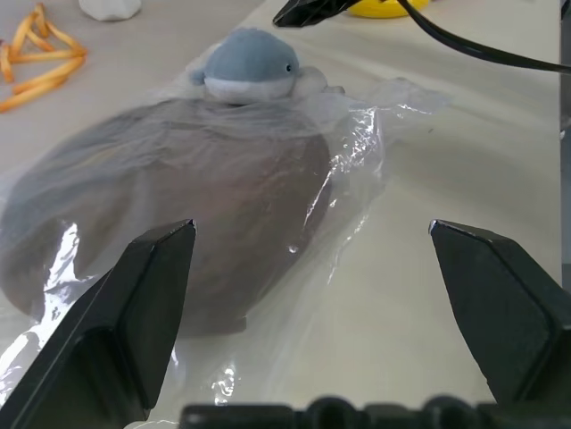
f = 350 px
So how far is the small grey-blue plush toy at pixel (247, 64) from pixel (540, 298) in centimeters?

It's about 27.9 cm.

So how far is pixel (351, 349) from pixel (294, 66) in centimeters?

It's about 23.7 cm.

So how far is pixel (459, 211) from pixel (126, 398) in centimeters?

It's about 24.4 cm.

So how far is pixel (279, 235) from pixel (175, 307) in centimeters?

It's about 14.2 cm.

